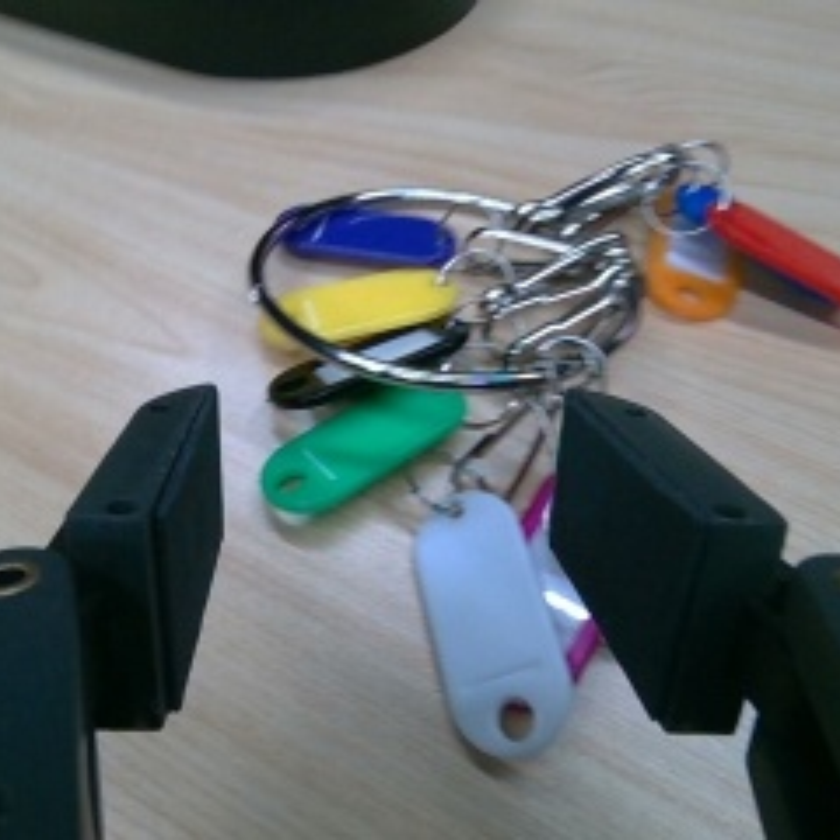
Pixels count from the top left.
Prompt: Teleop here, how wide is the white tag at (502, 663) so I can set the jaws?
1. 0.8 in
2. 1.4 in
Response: 1

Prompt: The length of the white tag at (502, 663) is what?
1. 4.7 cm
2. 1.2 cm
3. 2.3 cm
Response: 1

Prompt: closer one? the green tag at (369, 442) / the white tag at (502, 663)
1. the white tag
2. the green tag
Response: 1

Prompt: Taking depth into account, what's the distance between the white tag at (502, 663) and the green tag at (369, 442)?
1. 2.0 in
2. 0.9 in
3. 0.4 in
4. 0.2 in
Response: 1

